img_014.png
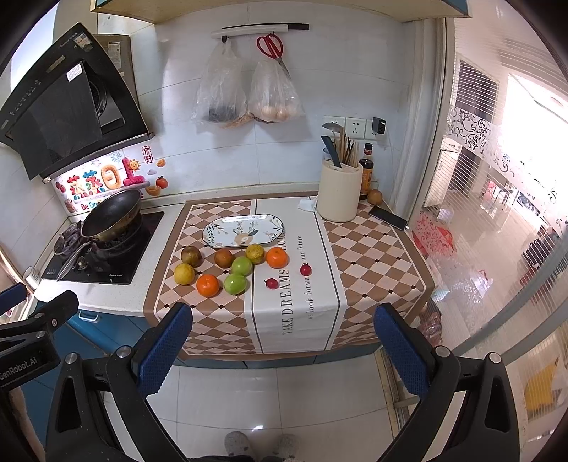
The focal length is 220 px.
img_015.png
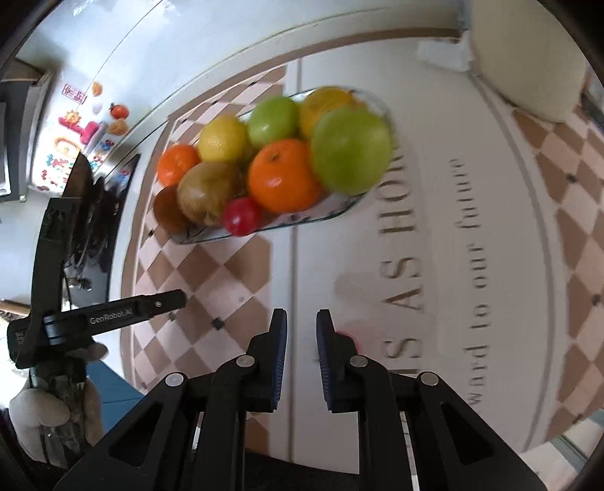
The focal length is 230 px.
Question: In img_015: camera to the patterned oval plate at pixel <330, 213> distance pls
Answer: 6.4 inches

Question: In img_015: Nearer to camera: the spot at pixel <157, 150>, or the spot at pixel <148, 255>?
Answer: The spot at pixel <148, 255>

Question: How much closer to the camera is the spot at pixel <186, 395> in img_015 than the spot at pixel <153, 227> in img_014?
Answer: 29.0 inches

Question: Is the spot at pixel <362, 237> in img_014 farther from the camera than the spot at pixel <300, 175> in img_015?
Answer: Yes

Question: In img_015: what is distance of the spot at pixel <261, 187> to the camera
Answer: 6.4 inches

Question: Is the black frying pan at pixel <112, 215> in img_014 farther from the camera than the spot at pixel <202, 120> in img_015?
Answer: Yes

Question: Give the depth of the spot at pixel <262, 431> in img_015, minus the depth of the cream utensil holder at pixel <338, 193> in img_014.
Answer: -21.1 inches

